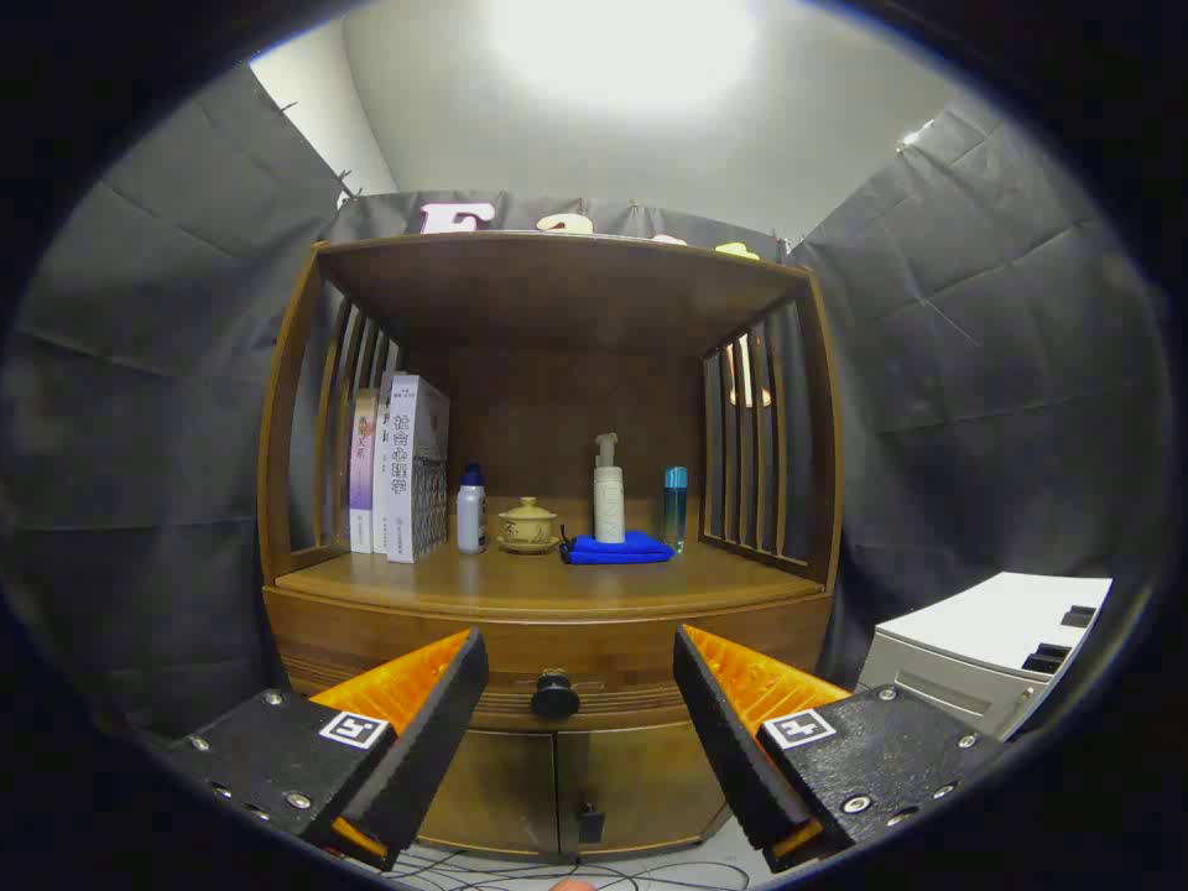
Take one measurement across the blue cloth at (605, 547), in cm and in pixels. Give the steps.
Real size ~ 12.4 cm
Edge pixels: (571, 547), (668, 547)
Apparent size = 668 - 571 = 97 px
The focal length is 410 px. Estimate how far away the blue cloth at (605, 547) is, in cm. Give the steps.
Distance = focal length * real size / apparent size = 410 * 12.4 / 97 = 52.4 cm
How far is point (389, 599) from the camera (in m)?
0.30
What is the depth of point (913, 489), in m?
0.79
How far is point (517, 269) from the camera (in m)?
0.39
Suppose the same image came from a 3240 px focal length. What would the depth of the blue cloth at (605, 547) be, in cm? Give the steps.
Distance = focal length * real size / apparent size = 3240 * 12.4 / 97 = 414.2 cm
